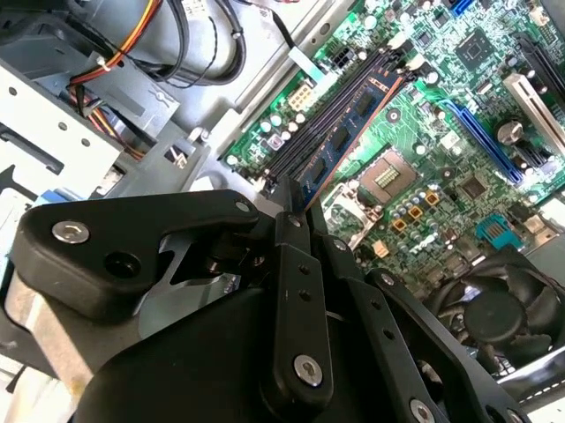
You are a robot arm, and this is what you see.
the motherboard at <441, 150> depth ... 29.6 cm.
camera range to the ram at <340, 142> ... 14.0 cm.
estimated depth of the point at <514, 175> ... 30.1 cm.
depth order the point at <204, 29> vs the point at <375, 345> - farther ... The point at <204, 29>.
the motherboard at <441, 150> → the ram at <340, 142> length ... 19.4 cm.
foreground pick, the point at <380, 355> vs the point at <372, 174> ... The point at <380, 355>.
depth of the point at <299, 375> ... 6.0 cm.
estimated 3D distance, the point at <375, 345> to the point at <155, 90> ... 21.7 cm.
